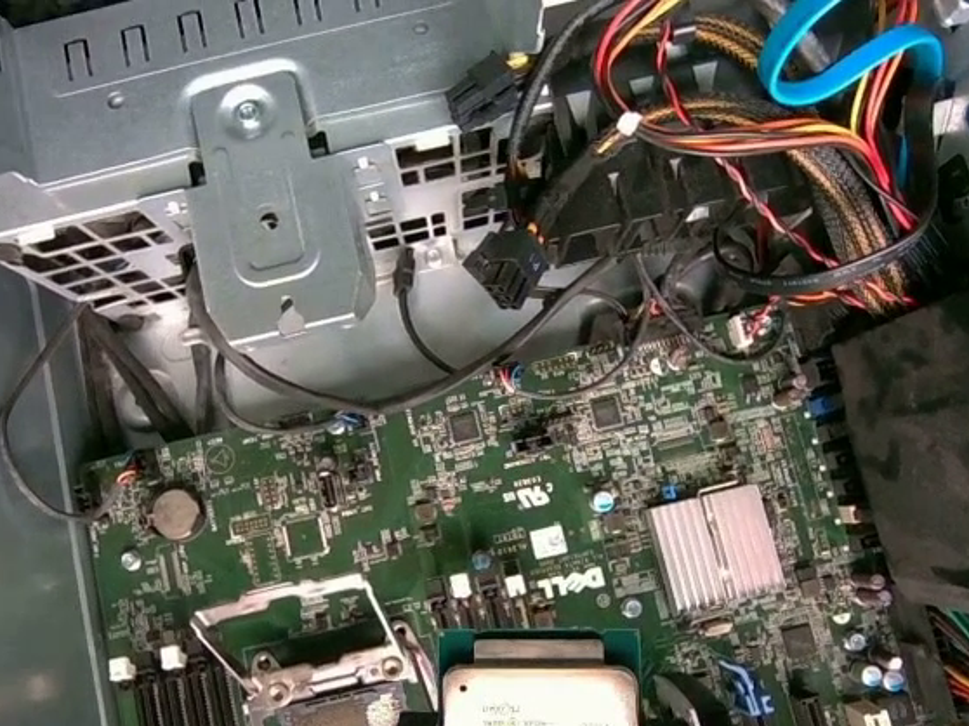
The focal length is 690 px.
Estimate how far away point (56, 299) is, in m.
0.29
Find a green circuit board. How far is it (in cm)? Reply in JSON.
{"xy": [487, 485], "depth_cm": 28.1}
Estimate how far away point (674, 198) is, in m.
0.22
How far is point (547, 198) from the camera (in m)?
0.21
